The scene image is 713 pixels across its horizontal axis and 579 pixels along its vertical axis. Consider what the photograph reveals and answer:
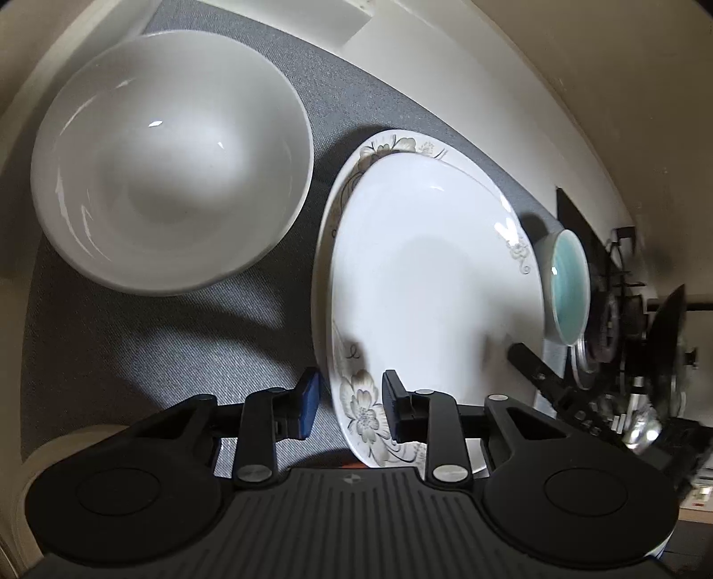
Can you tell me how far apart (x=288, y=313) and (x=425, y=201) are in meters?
0.117

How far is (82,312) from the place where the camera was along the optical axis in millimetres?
123

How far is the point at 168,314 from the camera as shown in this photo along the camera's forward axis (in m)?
0.148

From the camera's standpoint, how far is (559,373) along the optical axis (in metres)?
0.352

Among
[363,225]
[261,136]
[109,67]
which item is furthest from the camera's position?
[363,225]

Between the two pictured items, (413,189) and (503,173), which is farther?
(503,173)

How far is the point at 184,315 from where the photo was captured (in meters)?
0.152

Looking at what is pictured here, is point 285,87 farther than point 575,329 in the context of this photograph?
No

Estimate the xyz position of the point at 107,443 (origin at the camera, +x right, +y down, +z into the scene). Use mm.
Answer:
(-59, 35, 59)

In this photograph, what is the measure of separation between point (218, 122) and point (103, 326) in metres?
0.114

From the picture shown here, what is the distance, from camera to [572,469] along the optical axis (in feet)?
0.172

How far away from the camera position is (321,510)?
0.168 ft

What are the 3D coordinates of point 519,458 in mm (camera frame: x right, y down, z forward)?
(36, 35, 60)

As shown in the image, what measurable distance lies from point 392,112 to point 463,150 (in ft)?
0.265

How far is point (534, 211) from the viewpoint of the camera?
334 mm

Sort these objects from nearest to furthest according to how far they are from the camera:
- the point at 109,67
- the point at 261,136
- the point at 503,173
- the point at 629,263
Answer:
1. the point at 109,67
2. the point at 261,136
3. the point at 503,173
4. the point at 629,263

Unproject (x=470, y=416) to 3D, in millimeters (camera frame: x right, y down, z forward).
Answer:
(35, 35, 91)

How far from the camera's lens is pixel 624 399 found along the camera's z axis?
65.3 centimetres

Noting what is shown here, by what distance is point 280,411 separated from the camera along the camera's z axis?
10.0 centimetres

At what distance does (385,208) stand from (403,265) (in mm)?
37

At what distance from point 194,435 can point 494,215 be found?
0.834 feet

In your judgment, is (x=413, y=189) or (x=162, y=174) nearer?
(x=162, y=174)

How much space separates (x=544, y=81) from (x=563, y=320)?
0.302 meters
